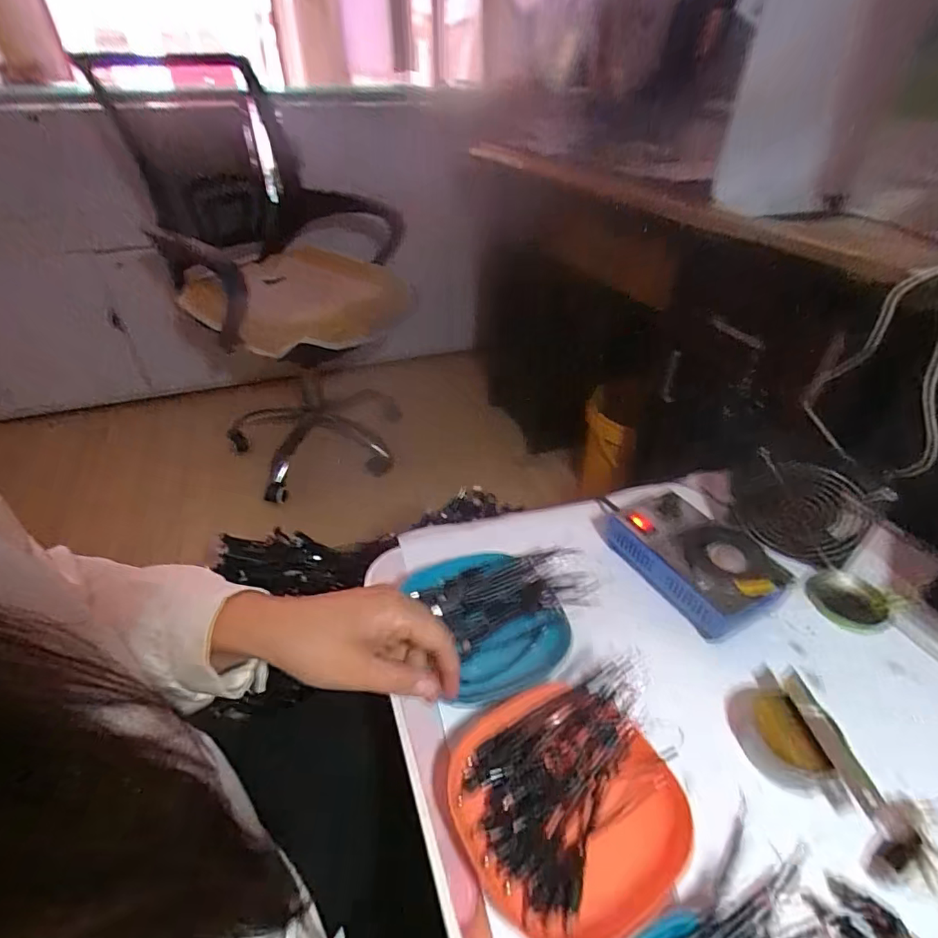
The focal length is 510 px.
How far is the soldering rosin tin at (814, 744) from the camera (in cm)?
37.8
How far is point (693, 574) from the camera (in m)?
0.472
